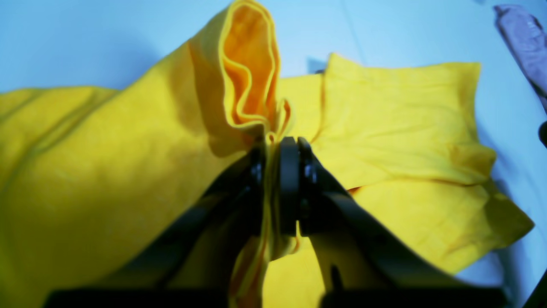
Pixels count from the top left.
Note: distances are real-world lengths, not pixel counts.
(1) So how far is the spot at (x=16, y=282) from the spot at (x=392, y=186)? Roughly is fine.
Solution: approx. 26 cm
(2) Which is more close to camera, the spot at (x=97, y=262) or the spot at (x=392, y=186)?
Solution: the spot at (x=97, y=262)
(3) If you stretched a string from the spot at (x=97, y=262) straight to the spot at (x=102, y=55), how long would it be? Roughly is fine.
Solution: approx. 13 cm
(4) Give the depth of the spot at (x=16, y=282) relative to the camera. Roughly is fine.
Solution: approx. 11 cm
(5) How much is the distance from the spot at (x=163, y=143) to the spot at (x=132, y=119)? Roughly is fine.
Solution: approx. 2 cm
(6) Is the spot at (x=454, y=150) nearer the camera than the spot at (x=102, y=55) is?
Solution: no
